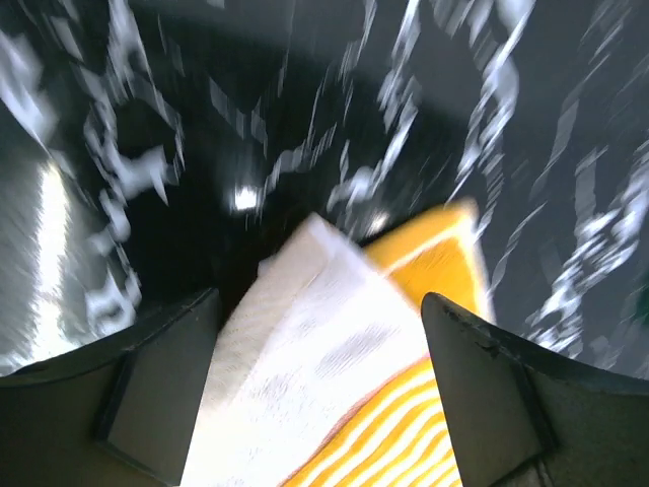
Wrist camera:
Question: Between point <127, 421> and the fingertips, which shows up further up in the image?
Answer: In the image, the fingertips appear further up.

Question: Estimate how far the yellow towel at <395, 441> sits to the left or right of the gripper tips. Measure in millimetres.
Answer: About 38 mm to the right, I think.

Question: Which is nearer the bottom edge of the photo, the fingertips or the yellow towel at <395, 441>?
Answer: The yellow towel at <395, 441> is nearer the bottom of the photo than the fingertips.

